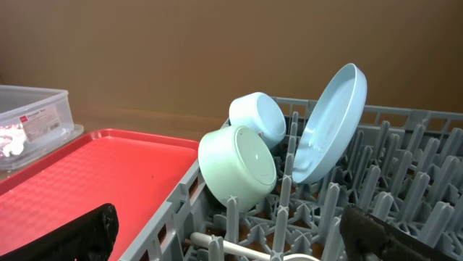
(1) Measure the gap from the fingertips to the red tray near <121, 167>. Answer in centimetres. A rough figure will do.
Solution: 41 centimetres
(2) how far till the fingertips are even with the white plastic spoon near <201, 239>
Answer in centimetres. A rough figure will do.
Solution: 12 centimetres
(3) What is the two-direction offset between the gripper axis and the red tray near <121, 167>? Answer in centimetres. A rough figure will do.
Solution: Left: 21 centimetres, then down: 18 centimetres
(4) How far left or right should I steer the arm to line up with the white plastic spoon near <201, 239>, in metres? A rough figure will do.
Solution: Left: 0.03 metres
